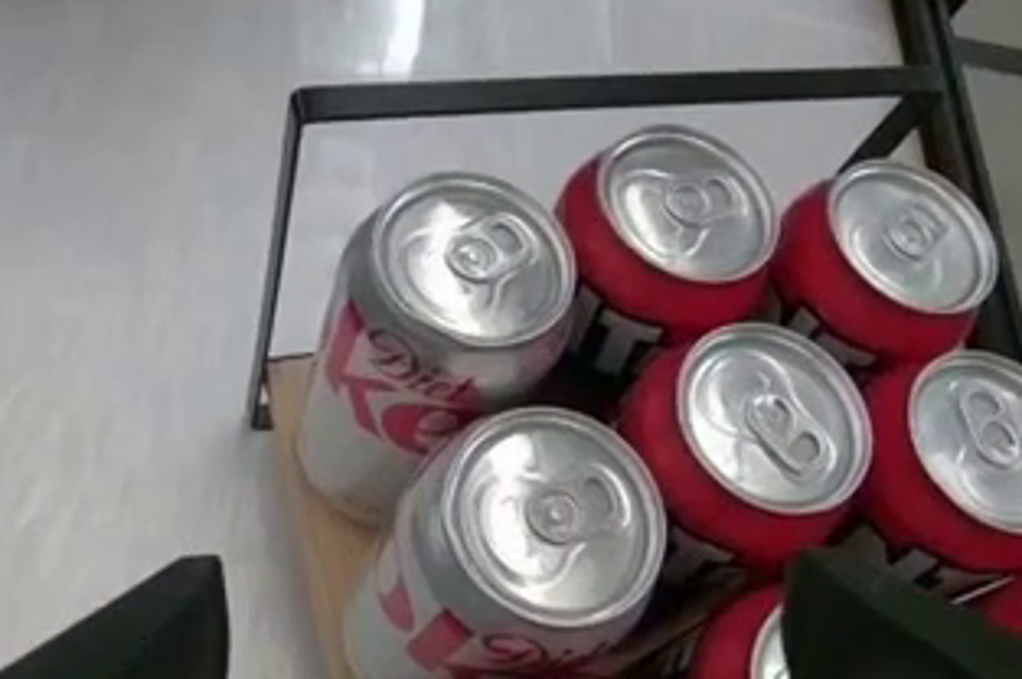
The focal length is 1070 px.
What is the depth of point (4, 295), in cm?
43.7
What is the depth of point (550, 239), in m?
0.284
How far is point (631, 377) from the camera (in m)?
0.312
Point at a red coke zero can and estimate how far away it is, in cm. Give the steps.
Location: (883, 275)
Edge pixels: (783, 217), (973, 311)
Apparent size = sqrt((973 - 783)^2 + (311 - 217)^2) = 212 px
Real size: about 6.0 cm
Depth = focal length * real size / apparent size = 1070 * 6.0 / 212 = 30.3 cm
